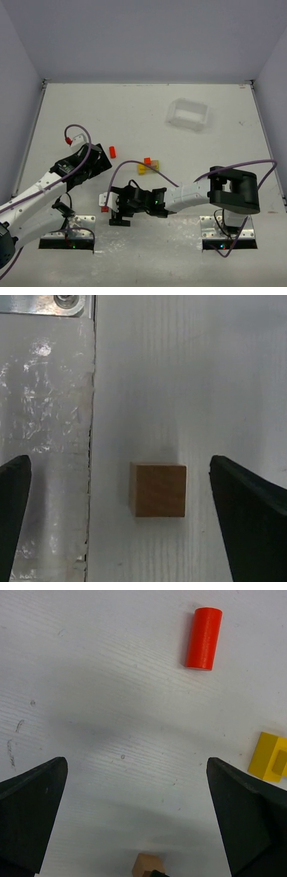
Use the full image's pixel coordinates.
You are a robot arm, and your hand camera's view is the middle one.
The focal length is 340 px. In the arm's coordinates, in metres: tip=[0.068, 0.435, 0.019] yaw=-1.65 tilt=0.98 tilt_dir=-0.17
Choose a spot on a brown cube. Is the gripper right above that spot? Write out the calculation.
Brown cube: at (159, 490)
Where the gripper would land: (115, 454)
Gap right in the picture ≈ 0.019 m
Gap up in the picture ≈ -0.017 m
Picture right, in the arm's axes = (cos(yaw), sin(yaw)) = (cos(-1.65), sin(-1.65)) = (-0.079, -0.997)
Picture up, in the arm's axes = (-sin(yaw), cos(yaw)) = (0.997, -0.079)
Move = gap right · picture right + gap up · picture up = 0.019 · (-0.079, -0.997) + (-0.017) · (0.997, -0.079) = (-0.018, -0.018) m
Goal = tip + move = (0.068, 0.435) + (-0.018, -0.018) = (0.050, 0.417) m
Length of the move = √((-0.018)² + (-0.018)²) = 0.025 m
Lined up (within 0.02 m)? 0.025 ≥ 0.02, so no
